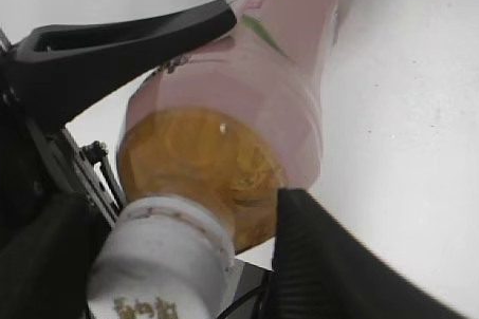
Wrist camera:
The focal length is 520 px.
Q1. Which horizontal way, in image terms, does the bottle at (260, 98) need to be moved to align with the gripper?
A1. left

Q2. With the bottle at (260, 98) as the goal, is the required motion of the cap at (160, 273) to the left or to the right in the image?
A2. right

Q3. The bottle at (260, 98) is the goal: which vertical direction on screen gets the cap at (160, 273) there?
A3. up

